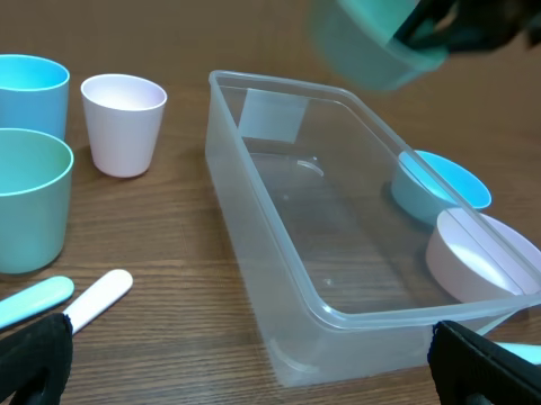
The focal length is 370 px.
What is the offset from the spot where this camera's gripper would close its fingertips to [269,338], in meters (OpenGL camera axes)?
(0.005, -0.063, -0.167)

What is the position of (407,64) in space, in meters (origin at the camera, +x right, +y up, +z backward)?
(0.094, 0.095, -0.255)

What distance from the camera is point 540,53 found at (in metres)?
0.758

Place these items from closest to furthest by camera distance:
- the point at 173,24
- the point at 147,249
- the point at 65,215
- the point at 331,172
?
the point at 65,215 → the point at 147,249 → the point at 331,172 → the point at 173,24

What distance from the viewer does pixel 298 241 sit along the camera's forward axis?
0.369 metres

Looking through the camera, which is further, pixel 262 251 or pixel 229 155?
pixel 229 155

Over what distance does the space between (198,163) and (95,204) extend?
0.133 meters

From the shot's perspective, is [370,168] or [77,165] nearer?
[77,165]

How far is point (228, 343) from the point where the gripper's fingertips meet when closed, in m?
0.181

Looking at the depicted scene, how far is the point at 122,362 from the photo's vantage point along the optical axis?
229mm

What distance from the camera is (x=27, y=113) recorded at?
0.303 metres

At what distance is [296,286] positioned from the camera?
0.197 m

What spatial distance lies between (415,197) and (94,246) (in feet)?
0.972

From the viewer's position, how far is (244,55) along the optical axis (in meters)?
0.594

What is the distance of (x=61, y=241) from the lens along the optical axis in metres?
0.267

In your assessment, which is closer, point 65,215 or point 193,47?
point 65,215

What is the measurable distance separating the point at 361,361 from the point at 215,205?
20.4cm

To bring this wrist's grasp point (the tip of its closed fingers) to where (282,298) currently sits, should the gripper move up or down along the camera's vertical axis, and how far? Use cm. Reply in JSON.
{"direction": "down", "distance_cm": 2.7}

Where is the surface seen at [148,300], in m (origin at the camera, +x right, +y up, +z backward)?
(-0.091, -0.074, -0.269)

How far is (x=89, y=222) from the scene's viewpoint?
0.311 meters

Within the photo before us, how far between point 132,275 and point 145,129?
13.6 centimetres

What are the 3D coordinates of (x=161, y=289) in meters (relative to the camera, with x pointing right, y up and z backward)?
(-0.085, -0.068, -0.280)

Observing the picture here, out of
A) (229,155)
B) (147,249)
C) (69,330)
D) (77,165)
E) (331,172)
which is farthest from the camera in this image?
(331,172)

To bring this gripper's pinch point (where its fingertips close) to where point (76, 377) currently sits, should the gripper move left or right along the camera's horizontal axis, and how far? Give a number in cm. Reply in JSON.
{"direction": "left", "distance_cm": 11.2}

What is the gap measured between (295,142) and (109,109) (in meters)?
0.245

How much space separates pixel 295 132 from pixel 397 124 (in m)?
0.328

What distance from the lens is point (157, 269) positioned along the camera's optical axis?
0.962ft
